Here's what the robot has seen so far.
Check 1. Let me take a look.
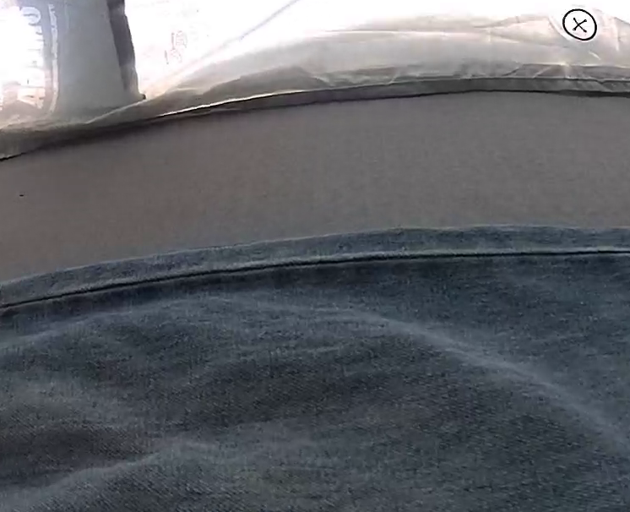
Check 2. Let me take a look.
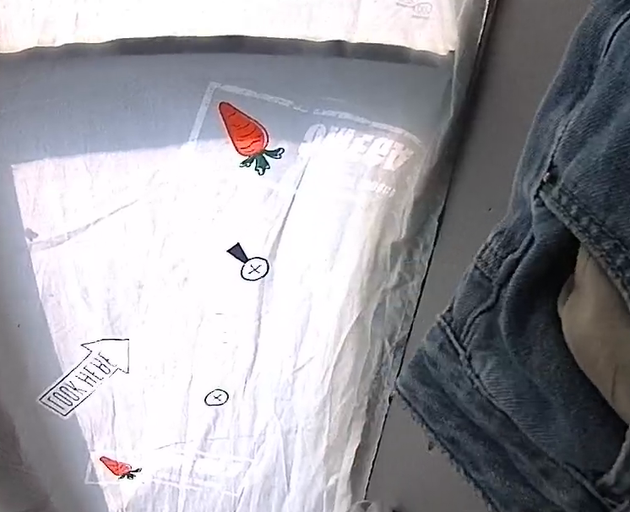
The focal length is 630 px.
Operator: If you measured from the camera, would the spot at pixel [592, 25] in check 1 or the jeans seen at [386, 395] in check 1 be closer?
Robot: Closer: the jeans seen at [386, 395] in check 1
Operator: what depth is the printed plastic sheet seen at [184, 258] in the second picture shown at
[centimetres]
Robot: 52.4 cm.
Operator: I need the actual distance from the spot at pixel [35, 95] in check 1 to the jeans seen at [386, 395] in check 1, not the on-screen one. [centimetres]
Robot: I'd say 42.7 cm.
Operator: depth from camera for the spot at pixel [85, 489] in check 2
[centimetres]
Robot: It's about 71.5 cm away.
